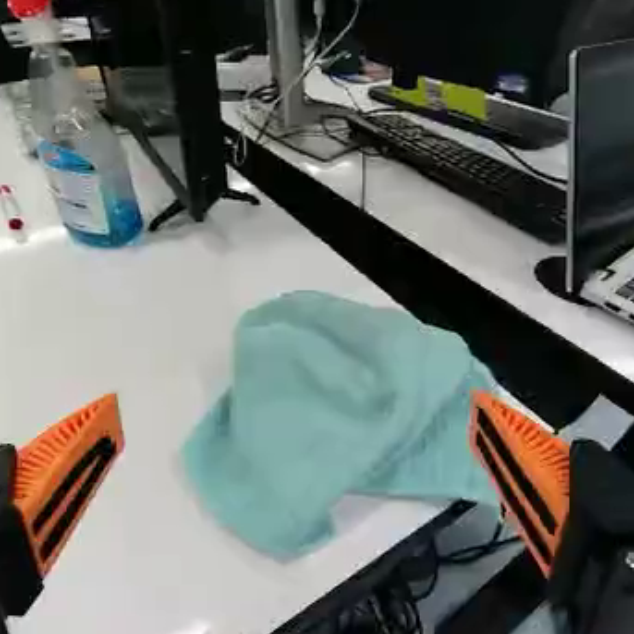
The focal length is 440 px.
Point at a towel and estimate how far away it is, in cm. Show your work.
Position in the image: (344, 400)
Edge pixels: (183, 455), (484, 371)
Size in the image = √((484 - 183)² + (455 - 371)²) = 313 px
Real size ≈ 23.0 cm
Depth = focal length × real size / size in the image = 440 × 23.0 / 313 = 32.3 cm
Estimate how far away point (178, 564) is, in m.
0.264
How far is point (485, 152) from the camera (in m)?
0.752
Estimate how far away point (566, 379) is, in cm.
41.6
